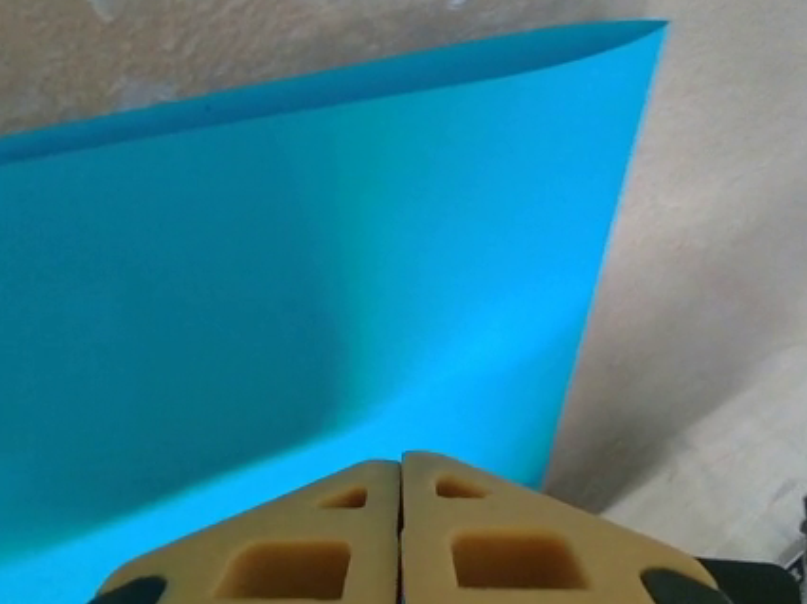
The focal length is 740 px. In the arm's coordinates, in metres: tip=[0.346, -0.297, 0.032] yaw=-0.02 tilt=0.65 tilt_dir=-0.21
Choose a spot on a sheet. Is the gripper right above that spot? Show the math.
Sheet: at (266, 317)
Where the gripper would land: (341, 424)
Offset right in the picture: about -0.009 m
Offset up in the picture: about 0.024 m
Picture right, in the arm's axes = (cos(yaw), sin(yaw)) = (cos(-0.02), sin(-0.02)) = (1.000, -0.020)
Picture up, in the arm's axes = (-sin(yaw), cos(yaw)) = (0.020, 1.000)
Move = offset right * picture right + offset up * picture up = -0.009 * (1.000, -0.020) + 0.024 * (0.020, 1.000) = (-0.009, 0.024) m
Target = tip + move = (0.346, -0.297) + (-0.009, 0.024) = (0.337, -0.273) m
Length of the move = sqrt((-0.009)^2 + 0.024^2) = 0.026 m
Lined up (within 0.02 m)? 0.026 >= 0.02, so no
